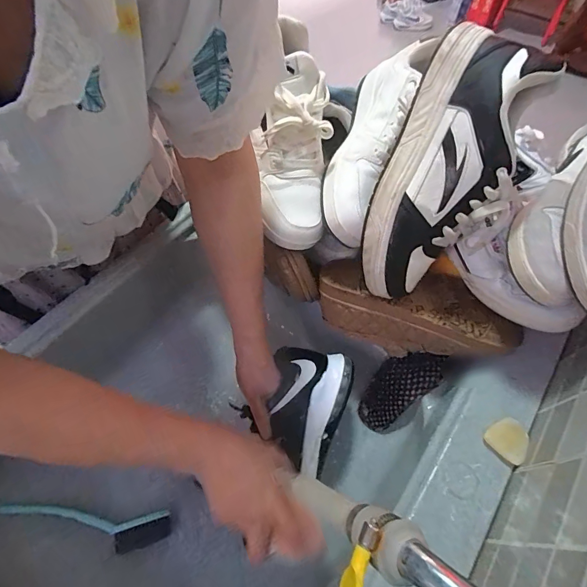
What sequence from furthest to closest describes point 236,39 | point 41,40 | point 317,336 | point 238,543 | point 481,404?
point 317,336, point 238,543, point 481,404, point 236,39, point 41,40

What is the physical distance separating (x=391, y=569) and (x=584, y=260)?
302 millimetres

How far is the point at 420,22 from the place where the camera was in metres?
2.165

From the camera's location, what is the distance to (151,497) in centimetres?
54.4

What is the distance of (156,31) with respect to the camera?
9.02 inches

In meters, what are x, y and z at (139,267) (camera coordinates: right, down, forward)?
(-0.231, -0.039, 0.555)

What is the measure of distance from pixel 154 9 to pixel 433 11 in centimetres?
264.5

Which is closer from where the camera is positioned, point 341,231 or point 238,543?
point 341,231

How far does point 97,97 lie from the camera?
0.751 ft

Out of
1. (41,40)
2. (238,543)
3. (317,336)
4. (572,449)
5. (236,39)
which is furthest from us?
(317,336)

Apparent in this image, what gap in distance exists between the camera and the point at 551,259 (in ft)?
1.153

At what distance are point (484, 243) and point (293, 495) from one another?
34.7 centimetres

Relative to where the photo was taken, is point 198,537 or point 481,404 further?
point 198,537

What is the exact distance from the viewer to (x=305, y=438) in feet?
1.496

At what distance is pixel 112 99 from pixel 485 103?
30.7 centimetres

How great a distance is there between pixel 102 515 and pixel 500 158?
0.645 metres

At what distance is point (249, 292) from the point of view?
0.445m

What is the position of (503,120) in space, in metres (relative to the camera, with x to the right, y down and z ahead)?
(0.186, -0.154, 0.329)

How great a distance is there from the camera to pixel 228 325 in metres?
0.654

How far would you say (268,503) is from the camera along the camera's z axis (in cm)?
37.4

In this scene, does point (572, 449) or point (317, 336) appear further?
point (317, 336)

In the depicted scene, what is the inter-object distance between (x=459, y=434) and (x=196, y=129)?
40.8 cm

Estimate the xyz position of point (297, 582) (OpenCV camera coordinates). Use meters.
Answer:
(0.005, 0.359, 0.460)
